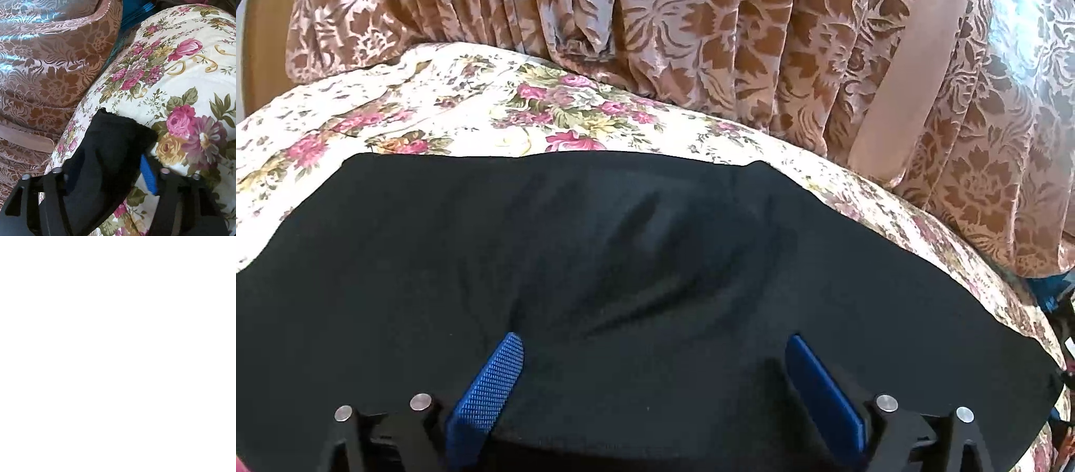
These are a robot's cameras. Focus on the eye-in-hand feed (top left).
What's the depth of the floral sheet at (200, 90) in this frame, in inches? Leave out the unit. 3.5
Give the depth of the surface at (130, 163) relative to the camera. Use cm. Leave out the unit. 10.9
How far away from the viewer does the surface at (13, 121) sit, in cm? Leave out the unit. 36.3
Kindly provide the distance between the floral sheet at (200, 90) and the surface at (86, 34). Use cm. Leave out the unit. 36.1
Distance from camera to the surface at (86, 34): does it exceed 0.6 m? No
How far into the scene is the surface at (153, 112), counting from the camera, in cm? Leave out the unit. 13.8
